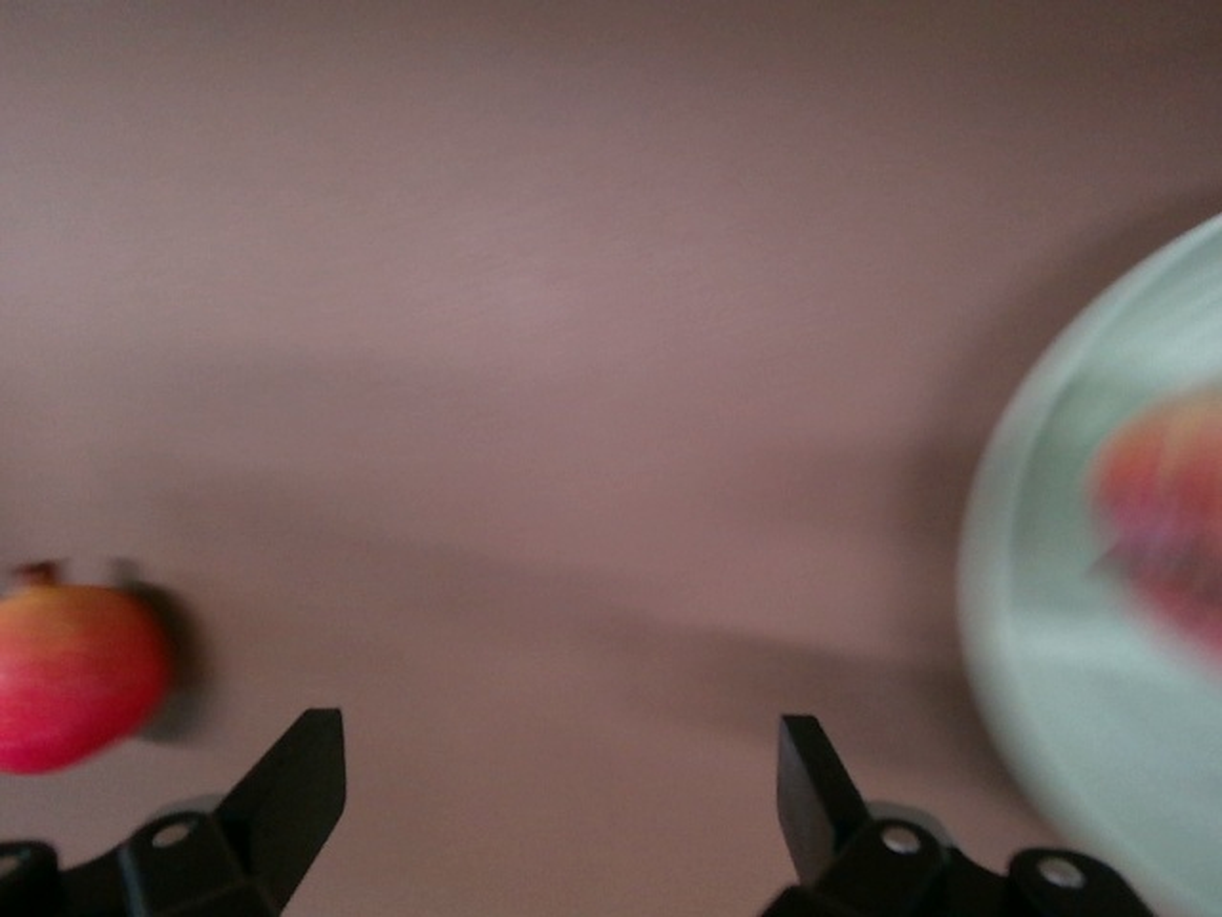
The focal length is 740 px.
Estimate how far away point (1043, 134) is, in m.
0.23
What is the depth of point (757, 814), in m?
0.28
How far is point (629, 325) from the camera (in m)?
0.27
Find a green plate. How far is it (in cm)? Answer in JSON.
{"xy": [1100, 705], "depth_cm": 23.3}
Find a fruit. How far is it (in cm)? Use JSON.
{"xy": [83, 648], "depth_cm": 30.3}
